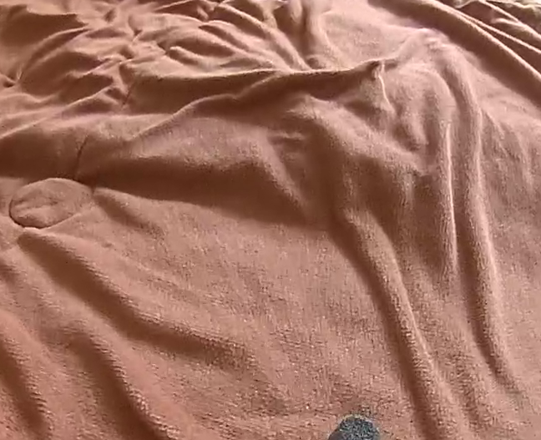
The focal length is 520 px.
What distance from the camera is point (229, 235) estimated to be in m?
0.280

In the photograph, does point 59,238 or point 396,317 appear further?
point 59,238

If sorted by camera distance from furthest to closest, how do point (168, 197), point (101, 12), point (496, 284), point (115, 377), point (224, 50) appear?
point (101, 12) > point (224, 50) > point (168, 197) > point (496, 284) > point (115, 377)

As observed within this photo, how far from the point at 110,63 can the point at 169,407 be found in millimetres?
289

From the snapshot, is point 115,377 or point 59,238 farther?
point 59,238

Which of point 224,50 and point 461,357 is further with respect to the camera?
point 224,50

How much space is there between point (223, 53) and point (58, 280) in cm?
22.4

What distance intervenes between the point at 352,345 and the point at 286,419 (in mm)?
49

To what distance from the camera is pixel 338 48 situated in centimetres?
41.5

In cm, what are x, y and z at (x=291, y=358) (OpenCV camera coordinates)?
(0.9, 6.1, 22.0)

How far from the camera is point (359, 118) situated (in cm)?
33.4

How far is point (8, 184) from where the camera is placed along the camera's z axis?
0.323 m

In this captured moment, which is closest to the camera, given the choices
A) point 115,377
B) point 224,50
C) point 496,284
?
point 115,377

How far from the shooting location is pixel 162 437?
0.608 ft

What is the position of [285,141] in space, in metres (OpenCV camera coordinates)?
(0.008, -0.049, 0.320)

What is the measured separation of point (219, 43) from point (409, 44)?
157 millimetres

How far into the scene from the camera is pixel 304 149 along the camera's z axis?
312 mm

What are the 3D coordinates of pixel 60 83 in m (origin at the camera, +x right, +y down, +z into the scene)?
(-0.167, -0.119, 0.383)

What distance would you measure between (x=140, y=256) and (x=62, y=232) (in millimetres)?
57

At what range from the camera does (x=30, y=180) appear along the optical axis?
1.063 feet

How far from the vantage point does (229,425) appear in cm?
19.3

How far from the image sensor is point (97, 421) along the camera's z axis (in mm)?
193

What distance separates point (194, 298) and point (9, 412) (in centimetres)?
10.2
